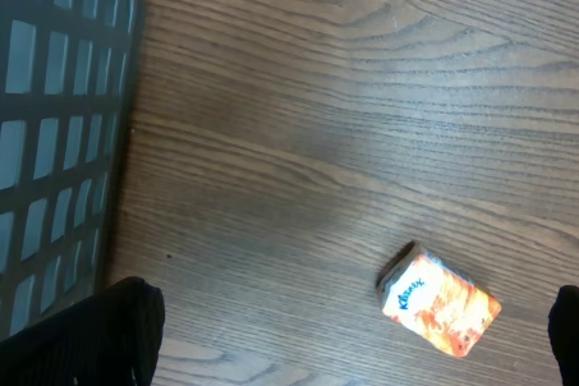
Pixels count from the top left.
The estimated length of the orange box is 80mm.
Along the camera's viewing axis, the orange box is 294mm out.
The width across the orange box works out to 53mm.
